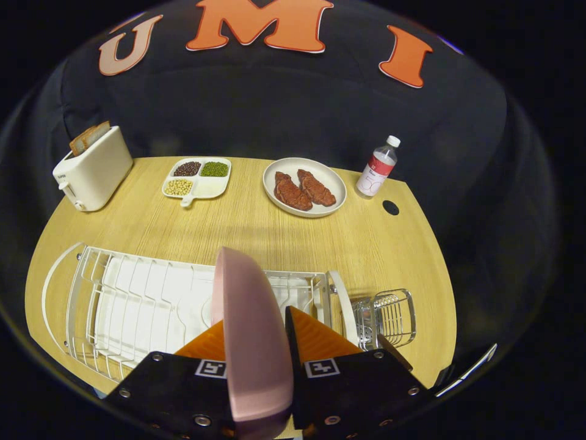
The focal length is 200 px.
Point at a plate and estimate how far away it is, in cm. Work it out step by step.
Position in the image: (287, 165)
Endpoints: (262, 177), (346, 198)
Apparent size = √((346 - 262)² + (198 - 177)²) = 87 px
Physical size ≈ 19.8 cm
Depth = focal length × physical size / apparent size = 200 × 19.8 / 87 = 45.5 cm
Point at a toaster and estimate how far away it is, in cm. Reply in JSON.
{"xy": [105, 162], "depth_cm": 31.2}
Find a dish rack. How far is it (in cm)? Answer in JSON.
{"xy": [140, 297], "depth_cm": 24.6}
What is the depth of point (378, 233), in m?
0.393
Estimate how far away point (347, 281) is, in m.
0.313
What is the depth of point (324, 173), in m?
0.476
